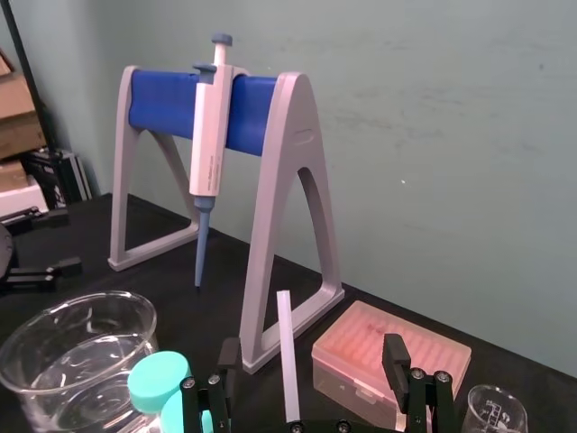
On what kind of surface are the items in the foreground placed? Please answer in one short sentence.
The items are placed on a black tabletop.
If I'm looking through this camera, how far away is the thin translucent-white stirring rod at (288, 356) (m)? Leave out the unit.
0.184
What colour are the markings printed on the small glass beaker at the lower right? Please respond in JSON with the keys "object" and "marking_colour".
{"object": "small glass beaker", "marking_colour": "white"}
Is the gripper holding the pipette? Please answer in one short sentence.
No, the pipette is hanging on the stand and is not held by the gripper.
